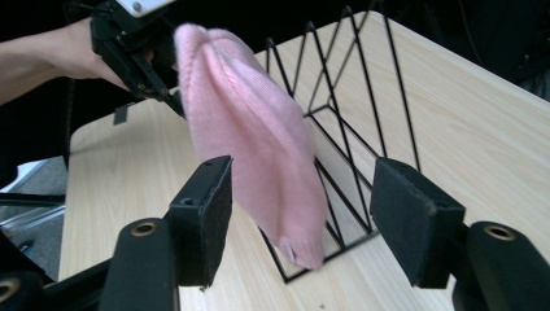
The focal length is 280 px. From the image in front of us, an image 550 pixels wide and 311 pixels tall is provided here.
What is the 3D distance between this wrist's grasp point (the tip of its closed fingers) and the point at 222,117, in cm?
7.9

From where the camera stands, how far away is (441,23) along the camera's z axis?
130.9 cm

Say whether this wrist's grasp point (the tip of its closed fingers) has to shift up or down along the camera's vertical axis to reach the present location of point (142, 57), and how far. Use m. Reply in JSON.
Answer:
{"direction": "up", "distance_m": 0.103}

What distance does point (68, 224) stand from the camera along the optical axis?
0.351 meters

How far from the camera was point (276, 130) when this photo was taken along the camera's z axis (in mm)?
177

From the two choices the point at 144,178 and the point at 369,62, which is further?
the point at 369,62

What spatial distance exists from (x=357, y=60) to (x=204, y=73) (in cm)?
35.8

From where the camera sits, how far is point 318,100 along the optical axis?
412 mm

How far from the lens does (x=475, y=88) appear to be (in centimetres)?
37.6

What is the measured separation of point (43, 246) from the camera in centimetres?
112.8

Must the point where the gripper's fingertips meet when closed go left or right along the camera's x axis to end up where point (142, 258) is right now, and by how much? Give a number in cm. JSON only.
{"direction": "left", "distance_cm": 3.6}

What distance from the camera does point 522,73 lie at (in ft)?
3.907

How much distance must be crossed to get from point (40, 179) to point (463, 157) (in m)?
1.709

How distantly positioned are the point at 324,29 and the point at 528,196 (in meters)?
0.419

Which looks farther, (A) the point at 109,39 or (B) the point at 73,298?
(A) the point at 109,39

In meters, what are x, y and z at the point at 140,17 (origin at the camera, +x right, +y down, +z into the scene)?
(-0.134, -0.139, 0.281)

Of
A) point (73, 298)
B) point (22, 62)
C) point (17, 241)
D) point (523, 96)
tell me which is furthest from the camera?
point (17, 241)

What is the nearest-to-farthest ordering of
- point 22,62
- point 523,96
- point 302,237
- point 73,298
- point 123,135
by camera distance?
point 73,298, point 302,237, point 22,62, point 523,96, point 123,135

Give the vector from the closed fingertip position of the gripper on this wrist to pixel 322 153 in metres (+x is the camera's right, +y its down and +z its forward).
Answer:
(0.050, -0.009, 0.238)

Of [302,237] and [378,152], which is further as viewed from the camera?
[378,152]

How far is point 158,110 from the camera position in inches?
18.36

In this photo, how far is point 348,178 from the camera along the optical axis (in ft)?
1.058

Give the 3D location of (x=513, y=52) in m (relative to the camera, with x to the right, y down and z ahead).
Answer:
(0.951, -0.411, 1.117)

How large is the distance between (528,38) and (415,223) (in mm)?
1413

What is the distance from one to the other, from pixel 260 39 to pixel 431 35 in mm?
807

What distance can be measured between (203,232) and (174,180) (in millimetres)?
316

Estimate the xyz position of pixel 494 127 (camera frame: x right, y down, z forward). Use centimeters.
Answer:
(26.1, -3.3, 33.1)
